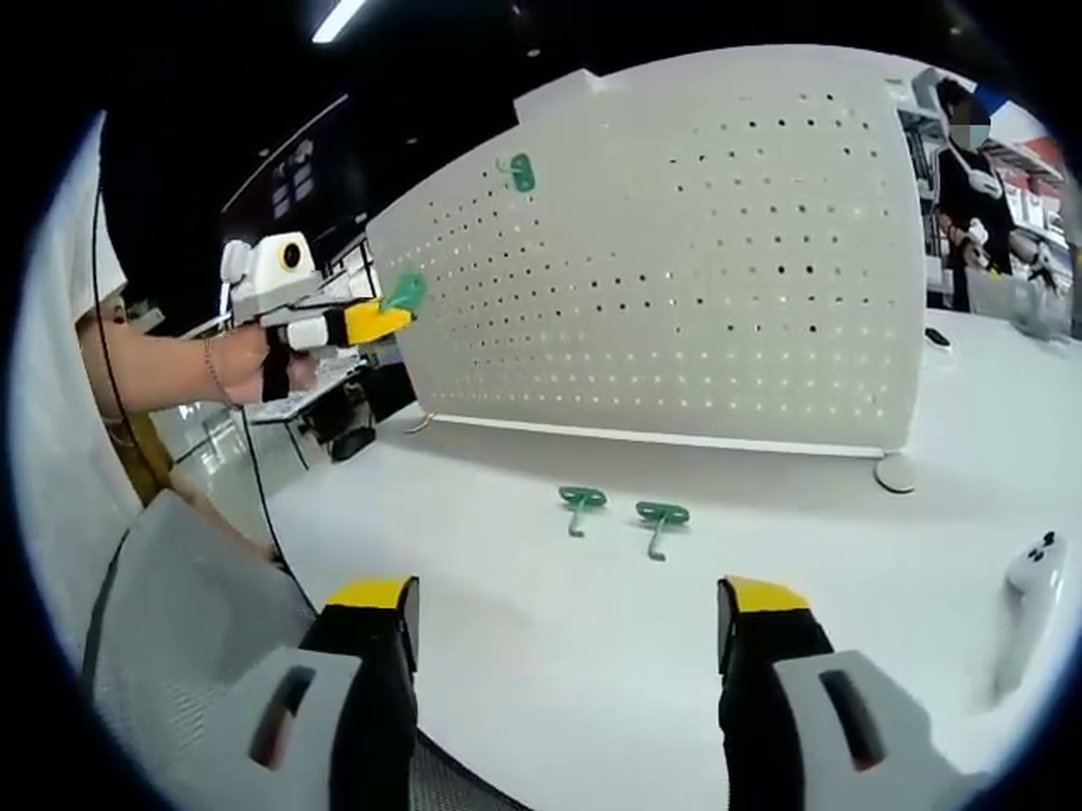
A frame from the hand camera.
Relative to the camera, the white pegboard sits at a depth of 10 inches.
